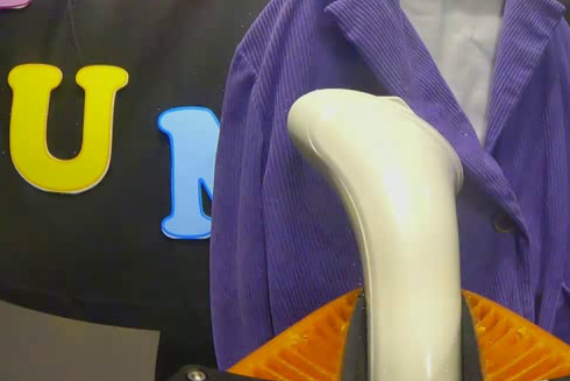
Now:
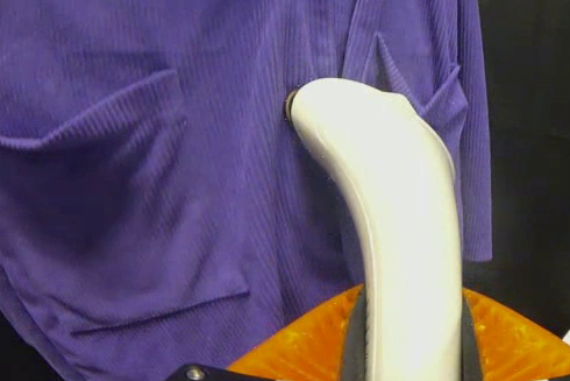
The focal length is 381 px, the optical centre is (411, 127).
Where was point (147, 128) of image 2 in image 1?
hidden
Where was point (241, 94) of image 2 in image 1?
hidden
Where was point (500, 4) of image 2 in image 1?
out of view
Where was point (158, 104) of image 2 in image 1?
hidden
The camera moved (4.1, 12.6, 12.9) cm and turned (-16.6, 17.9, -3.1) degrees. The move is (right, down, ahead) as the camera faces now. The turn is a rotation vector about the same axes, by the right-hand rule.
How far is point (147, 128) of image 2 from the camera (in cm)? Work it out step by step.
Same point in image 1: hidden, so can't triangulate
Depth by eye ≈ 15.2 cm
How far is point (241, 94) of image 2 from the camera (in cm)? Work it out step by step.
Same point in image 1: hidden, so can't triangulate
Depth by eye ≈ 17.8 cm
